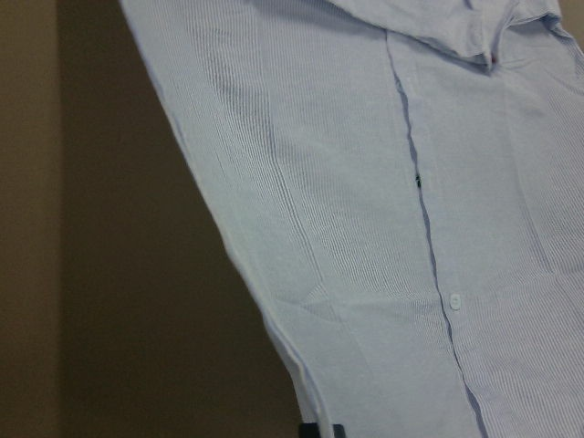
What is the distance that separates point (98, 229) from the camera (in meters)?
0.313

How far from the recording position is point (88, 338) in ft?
0.967

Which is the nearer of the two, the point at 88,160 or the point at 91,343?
the point at 91,343

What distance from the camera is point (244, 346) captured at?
1.108 ft

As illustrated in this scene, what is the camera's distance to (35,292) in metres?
0.287

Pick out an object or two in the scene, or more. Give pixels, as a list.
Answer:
- shirt [366,229]

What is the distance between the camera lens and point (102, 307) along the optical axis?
0.303 m

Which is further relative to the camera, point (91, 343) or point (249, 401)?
point (249, 401)

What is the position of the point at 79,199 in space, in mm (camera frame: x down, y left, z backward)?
(-16, 156, -312)

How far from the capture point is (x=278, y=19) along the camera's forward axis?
379mm

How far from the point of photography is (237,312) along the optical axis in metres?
0.341

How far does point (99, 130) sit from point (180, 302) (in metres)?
0.148

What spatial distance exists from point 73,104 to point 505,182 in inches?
15.44

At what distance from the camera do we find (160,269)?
1.066 ft

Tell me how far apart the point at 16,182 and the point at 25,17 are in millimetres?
132

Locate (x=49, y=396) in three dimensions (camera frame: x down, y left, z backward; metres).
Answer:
(0.115, 0.159, -0.277)

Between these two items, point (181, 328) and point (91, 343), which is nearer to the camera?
point (91, 343)

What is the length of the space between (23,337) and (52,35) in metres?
0.228
